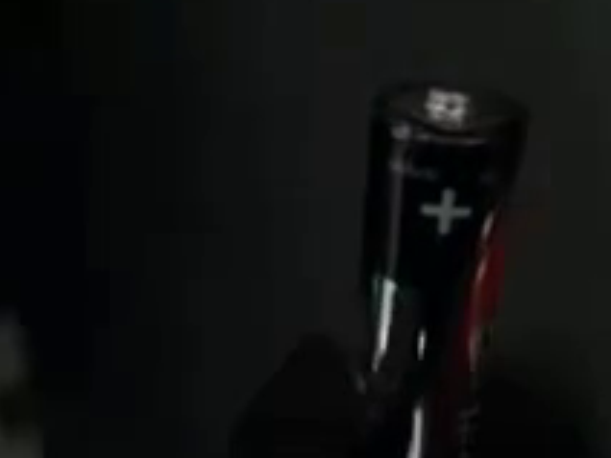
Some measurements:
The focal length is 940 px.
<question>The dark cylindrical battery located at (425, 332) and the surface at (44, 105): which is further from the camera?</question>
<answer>The surface at (44, 105)</answer>
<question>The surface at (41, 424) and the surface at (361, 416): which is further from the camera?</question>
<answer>The surface at (41, 424)</answer>
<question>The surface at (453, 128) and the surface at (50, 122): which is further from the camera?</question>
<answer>The surface at (50, 122)</answer>
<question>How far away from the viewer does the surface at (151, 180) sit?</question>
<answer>15.4 inches</answer>
